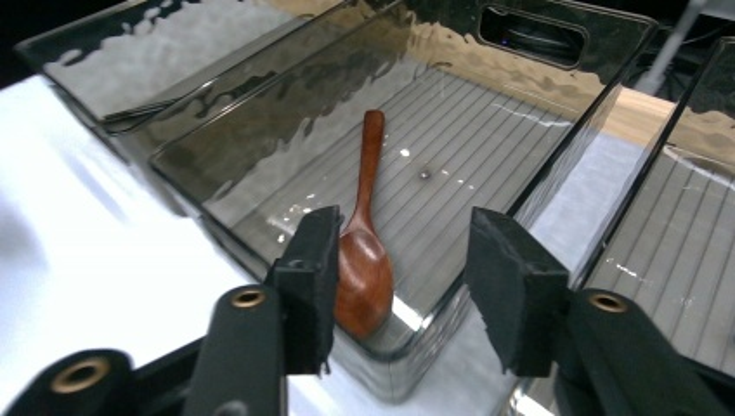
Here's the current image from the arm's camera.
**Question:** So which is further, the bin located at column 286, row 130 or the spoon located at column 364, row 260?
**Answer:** the bin

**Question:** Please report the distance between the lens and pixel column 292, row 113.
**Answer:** 0.243m

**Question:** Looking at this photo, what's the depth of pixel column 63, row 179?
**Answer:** 0.289m

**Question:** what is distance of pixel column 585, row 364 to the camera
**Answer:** 0.061m

